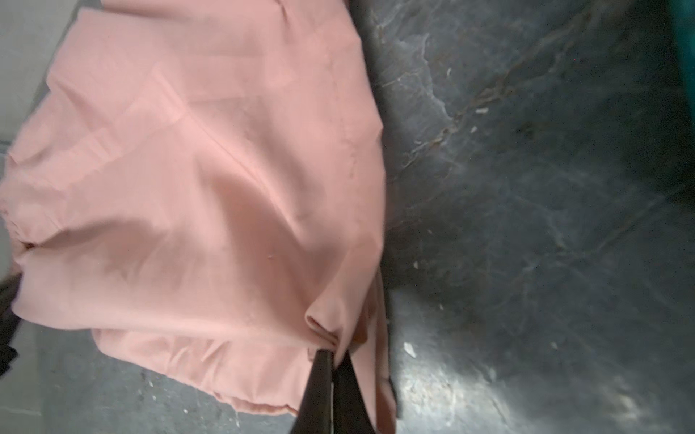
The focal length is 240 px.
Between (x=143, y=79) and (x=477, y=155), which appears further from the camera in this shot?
(x=143, y=79)

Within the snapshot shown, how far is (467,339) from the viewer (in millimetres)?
104

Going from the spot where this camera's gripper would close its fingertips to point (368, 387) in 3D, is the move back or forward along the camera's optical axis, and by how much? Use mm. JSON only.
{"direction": "forward", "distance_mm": 23}

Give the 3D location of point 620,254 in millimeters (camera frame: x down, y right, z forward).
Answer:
(12, 96, 82)

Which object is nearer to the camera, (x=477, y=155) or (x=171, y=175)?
(x=477, y=155)

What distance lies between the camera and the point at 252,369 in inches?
6.01

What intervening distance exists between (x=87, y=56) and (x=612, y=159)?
33.8 cm

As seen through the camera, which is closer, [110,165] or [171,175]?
[171,175]

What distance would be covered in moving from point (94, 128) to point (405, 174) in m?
0.266

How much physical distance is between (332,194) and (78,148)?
257 mm

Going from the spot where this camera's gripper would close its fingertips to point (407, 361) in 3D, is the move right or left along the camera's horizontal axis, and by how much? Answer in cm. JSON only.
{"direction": "right", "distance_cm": 3.6}

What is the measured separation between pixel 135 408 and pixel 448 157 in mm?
377

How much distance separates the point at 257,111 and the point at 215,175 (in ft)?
0.147

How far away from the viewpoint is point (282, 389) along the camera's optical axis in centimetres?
14.5

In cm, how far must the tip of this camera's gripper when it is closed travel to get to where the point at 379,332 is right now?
3.6

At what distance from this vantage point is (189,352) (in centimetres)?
17.7

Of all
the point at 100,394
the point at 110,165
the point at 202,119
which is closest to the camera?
the point at 202,119

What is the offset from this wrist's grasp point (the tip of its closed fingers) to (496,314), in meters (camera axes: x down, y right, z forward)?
(-0.013, 0.067, 0.005)

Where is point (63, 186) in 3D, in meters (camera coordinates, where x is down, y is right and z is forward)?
(-0.029, -0.279, 0.252)

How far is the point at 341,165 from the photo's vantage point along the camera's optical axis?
0.418ft

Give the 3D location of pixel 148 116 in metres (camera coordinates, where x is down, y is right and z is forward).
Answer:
(-0.070, -0.137, 0.181)

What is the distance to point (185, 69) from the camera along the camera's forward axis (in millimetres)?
155

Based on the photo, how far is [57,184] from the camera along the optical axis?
0.834 feet

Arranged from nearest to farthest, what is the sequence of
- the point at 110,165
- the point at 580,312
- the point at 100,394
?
the point at 580,312, the point at 110,165, the point at 100,394

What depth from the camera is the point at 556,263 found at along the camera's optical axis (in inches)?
3.53

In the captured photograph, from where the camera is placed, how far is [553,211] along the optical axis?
0.295 ft

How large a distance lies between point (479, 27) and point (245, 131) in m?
0.121
